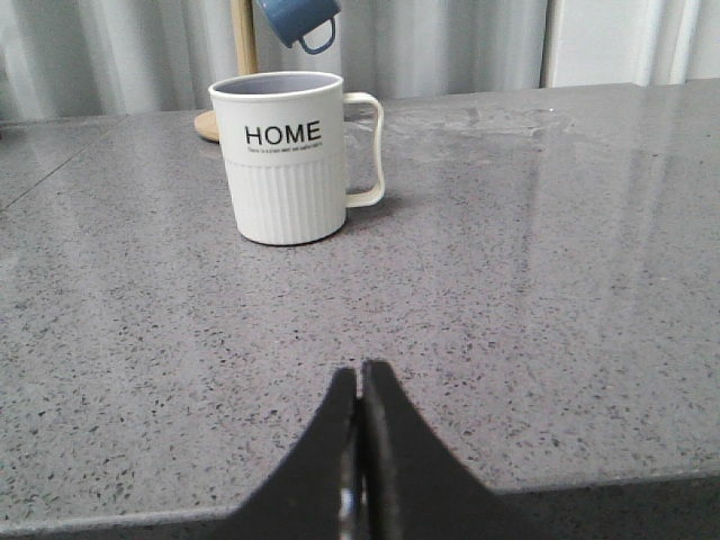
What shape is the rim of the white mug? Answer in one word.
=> Round
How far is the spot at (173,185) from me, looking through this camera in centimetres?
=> The spot at (173,185) has a depth from the camera of 47.7 cm.
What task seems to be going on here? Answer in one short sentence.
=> The gripper may be about to pick up the white mug, perhaps to hang it on the wooden stand.
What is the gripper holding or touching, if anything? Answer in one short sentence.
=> The gripper doesn't appear to be holding anything.
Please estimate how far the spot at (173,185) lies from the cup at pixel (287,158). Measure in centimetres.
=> distance from the spot at (173,185) to the cup at pixel (287,158) is roughly 18.6 cm
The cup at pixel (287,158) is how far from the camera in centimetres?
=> In this image, the depth of the cup at pixel (287,158) is roughly 33.2 cm.
